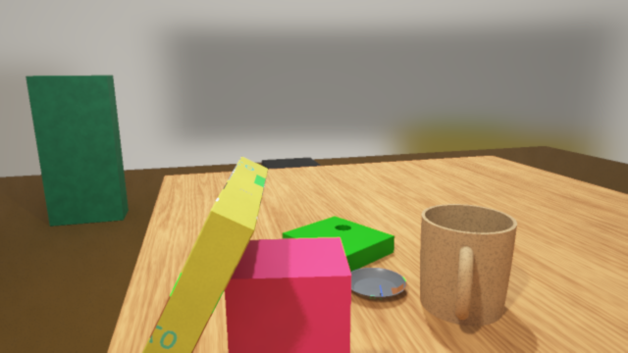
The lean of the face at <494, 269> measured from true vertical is 2°.
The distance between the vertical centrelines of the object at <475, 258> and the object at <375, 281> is 8cm.
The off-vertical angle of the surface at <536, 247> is 90°.
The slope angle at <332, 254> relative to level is 0°.
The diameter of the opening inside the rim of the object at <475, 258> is 7cm.
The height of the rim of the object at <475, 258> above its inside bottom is 7cm.
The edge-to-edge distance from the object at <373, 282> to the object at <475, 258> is 1cm.
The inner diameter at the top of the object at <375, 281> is 5cm.
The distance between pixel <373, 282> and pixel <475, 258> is 11cm.
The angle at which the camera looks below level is 14°.
